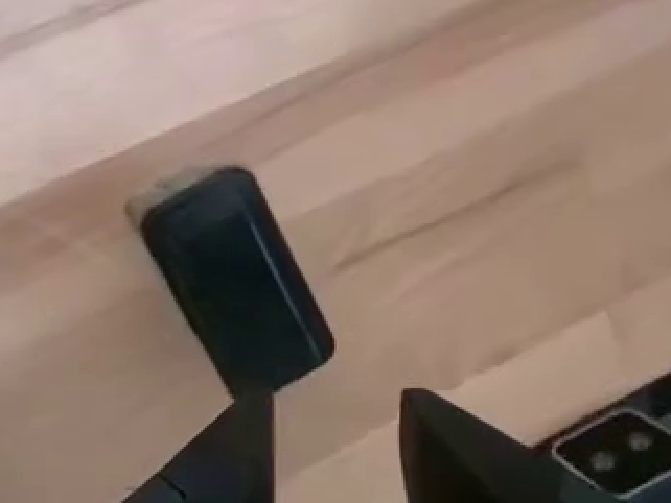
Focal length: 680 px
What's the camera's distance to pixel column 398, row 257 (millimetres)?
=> 270
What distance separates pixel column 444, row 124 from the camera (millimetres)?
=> 270
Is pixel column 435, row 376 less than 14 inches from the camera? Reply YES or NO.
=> YES
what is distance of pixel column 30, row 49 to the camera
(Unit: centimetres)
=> 21.6
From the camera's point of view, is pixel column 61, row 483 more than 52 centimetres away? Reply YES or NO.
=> NO
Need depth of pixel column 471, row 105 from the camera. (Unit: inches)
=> 10.7
